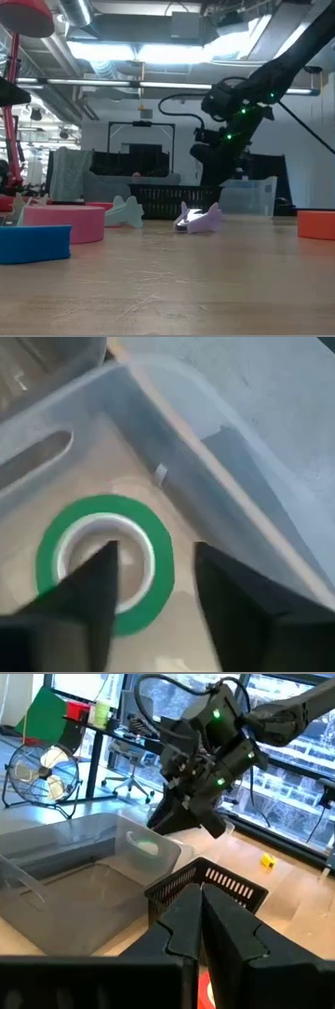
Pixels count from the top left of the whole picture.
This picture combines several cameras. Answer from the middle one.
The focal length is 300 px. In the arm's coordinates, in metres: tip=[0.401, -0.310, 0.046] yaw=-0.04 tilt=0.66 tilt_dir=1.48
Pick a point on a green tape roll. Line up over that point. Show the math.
Green tape roll: at (63, 527)
Where the gripper would land: (154, 560)
Error right in the picture ≈ -0.040 m
Error up in the picture ≈ 0.014 m
Picture right, in the arm's axes = (cos(yaw), sin(yaw)) = (cos(-0.04), sin(-0.04)) = (0.999, -0.040)
Picture up, in the arm's axes = (-sin(yaw), cos(yaw)) = (0.040, 0.999)
Move = error right × picture right + error up × picture up = -0.040 × (0.999, -0.040) + 0.014 × (0.040, 0.999) = (-0.039, 0.016) m
Target = tip + move = (0.401, -0.310) + (-0.039, 0.016) = (0.362, -0.294) m
Distance to move = √((-0.039)² + 0.016²) = 0.042 m
Lined up already (within 0.02 m)? 0.042 ≥ 0.02, so no
